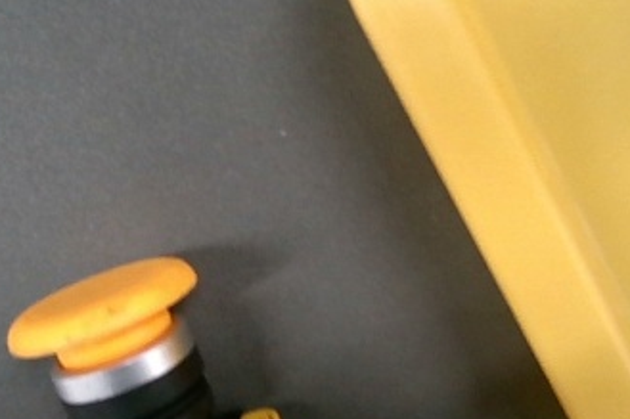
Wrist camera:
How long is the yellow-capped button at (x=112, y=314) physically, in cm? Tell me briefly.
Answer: Probably 3.8cm.
